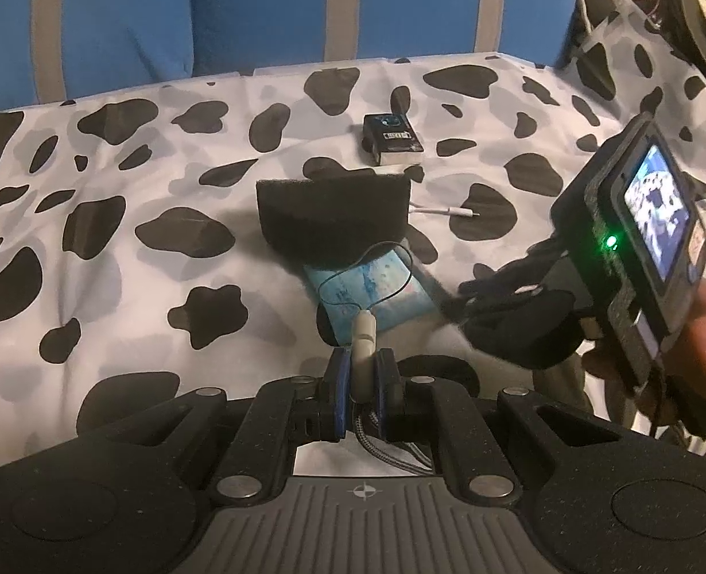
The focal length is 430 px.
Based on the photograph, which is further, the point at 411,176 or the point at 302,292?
the point at 411,176

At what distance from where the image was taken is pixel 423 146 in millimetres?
467

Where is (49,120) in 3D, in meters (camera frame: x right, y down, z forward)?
(-0.388, -0.203, 0.409)

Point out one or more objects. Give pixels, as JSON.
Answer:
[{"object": "small white plug", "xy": [364, 338]}]

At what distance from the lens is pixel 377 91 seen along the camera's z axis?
50.2 cm

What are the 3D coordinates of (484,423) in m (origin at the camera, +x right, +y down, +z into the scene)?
(0.026, 0.028, 0.080)

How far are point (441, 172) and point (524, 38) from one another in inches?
12.94

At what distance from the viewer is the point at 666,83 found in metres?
0.467

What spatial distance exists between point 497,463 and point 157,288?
29.9 centimetres

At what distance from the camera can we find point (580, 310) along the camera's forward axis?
0.186 metres

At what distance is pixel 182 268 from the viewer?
32.5cm

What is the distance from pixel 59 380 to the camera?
248mm

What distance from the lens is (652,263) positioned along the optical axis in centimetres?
15.3

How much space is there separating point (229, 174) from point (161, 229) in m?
0.096

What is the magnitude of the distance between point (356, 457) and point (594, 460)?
20.5cm

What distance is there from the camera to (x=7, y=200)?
357 mm

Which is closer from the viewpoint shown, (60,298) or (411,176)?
(60,298)
